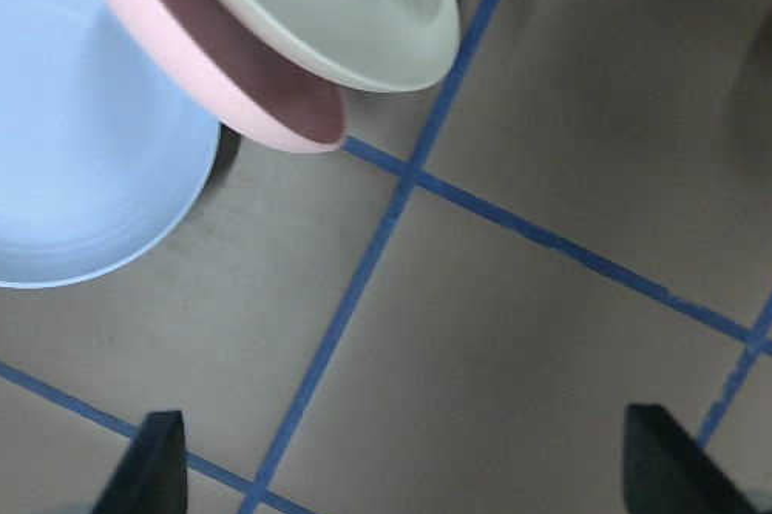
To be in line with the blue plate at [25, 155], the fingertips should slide 21 cm left.
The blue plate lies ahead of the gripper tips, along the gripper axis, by 28 cm.
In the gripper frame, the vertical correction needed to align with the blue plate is 3 cm up.
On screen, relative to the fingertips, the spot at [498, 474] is lower.
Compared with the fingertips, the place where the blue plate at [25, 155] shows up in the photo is higher.
